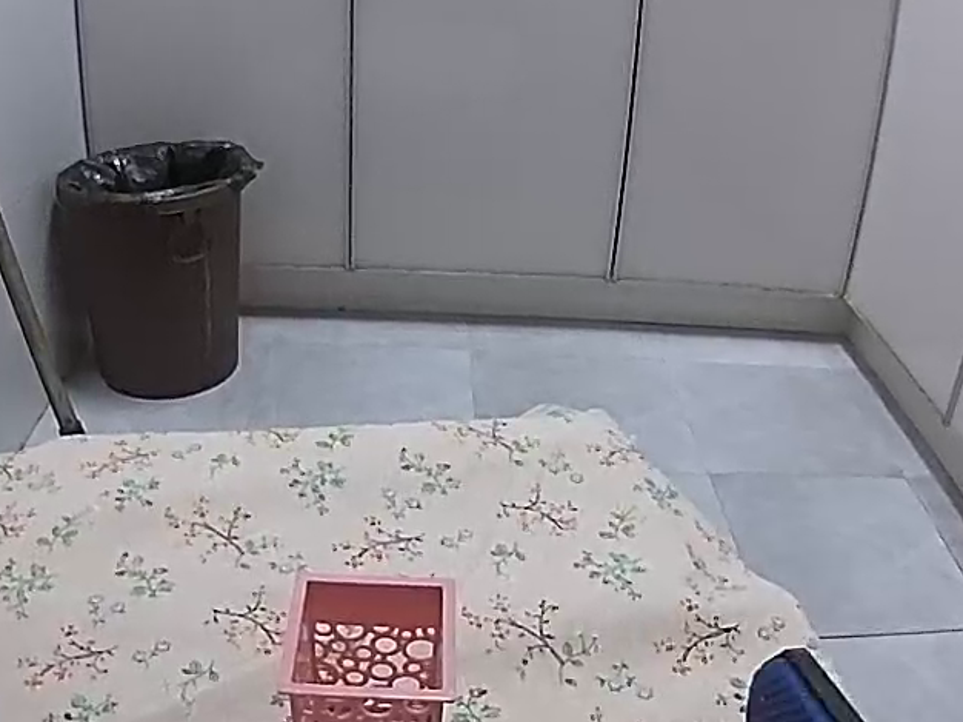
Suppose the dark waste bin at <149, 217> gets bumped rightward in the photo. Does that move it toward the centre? Yes.
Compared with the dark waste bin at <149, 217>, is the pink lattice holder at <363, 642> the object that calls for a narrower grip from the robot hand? Yes.
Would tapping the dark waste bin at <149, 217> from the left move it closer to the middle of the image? Yes.
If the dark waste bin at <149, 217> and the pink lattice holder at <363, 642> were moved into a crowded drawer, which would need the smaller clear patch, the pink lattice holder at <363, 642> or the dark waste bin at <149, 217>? The pink lattice holder.
